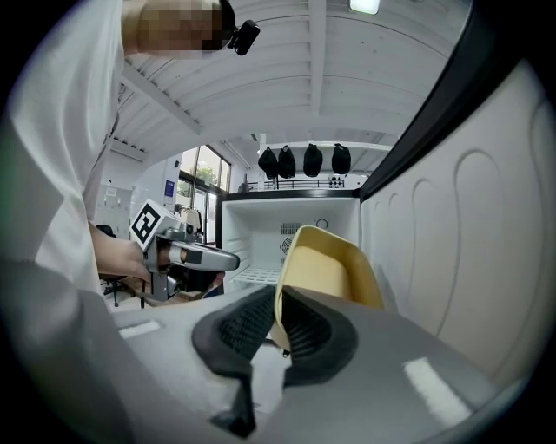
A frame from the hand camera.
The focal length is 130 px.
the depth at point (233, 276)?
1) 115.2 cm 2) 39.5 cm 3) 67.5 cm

2)

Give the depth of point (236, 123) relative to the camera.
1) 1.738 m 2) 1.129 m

1)

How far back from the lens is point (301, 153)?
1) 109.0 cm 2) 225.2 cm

1)

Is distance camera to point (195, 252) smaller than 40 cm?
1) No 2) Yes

2)

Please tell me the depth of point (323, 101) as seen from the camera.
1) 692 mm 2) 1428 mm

2)

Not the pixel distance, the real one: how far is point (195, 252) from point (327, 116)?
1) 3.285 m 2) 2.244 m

2)

